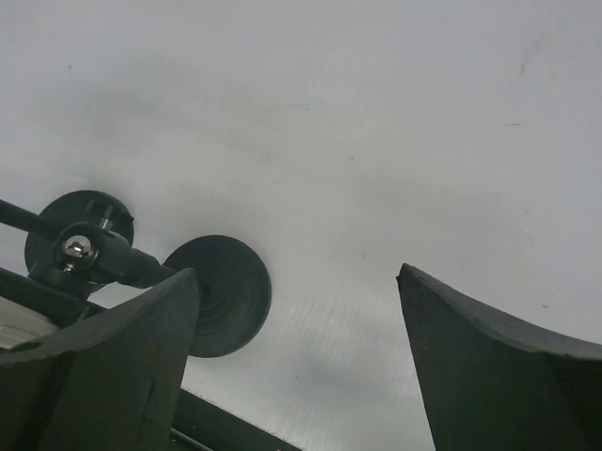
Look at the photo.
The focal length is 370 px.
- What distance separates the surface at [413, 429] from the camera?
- I'd say 28.4cm.
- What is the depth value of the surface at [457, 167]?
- About 34.2cm.
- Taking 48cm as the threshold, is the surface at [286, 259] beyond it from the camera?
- no
